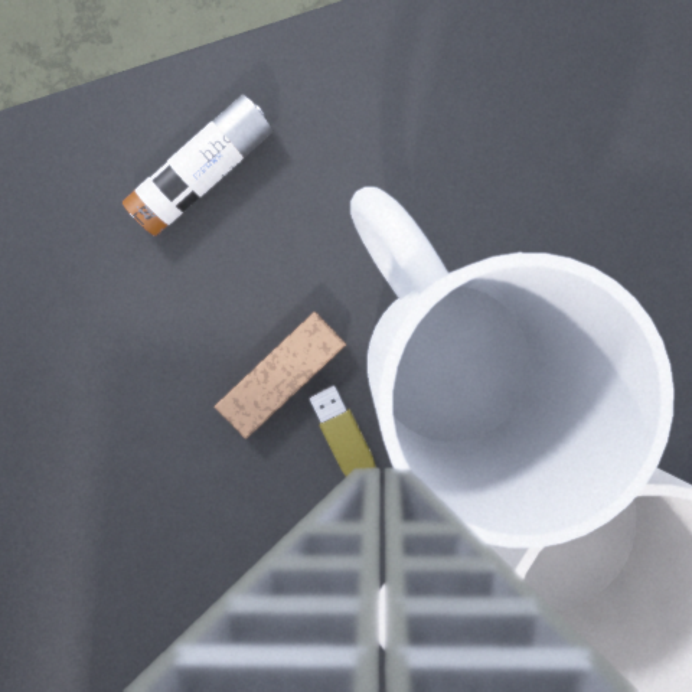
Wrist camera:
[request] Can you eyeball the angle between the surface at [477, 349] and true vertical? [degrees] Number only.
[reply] 90
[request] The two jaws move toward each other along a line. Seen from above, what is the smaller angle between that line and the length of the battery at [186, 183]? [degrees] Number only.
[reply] 42
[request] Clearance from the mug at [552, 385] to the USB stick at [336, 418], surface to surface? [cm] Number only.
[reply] 1.1
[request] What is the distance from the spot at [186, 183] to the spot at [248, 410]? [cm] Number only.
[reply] 9.3
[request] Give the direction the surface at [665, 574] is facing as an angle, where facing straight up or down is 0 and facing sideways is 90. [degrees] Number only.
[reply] 90
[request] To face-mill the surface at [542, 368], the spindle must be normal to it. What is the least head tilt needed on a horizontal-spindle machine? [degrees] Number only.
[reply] 0
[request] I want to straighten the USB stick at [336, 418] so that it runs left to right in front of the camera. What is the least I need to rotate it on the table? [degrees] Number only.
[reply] 64
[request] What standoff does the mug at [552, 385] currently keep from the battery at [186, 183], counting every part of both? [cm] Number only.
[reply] 6.0
